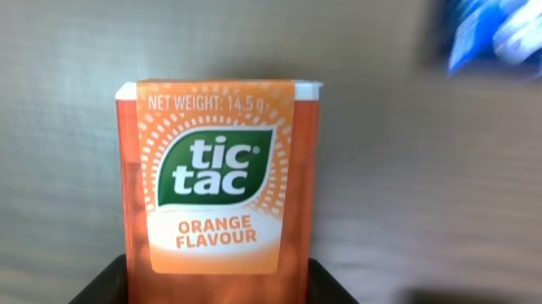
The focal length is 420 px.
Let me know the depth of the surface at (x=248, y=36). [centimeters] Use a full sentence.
The surface at (x=248, y=36) appears at a camera distance of 13.1 centimeters.
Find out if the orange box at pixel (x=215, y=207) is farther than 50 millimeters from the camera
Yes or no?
Yes
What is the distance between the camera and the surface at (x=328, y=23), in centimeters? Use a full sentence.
The distance between the lens and the surface at (x=328, y=23) is 13.4 centimeters.
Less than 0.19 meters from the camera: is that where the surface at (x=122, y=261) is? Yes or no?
Yes
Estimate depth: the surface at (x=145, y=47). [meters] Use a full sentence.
In camera coordinates, the surface at (x=145, y=47) has a depth of 0.127 meters.
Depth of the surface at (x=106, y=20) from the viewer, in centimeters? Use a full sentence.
The depth of the surface at (x=106, y=20) is 12.5 centimeters.
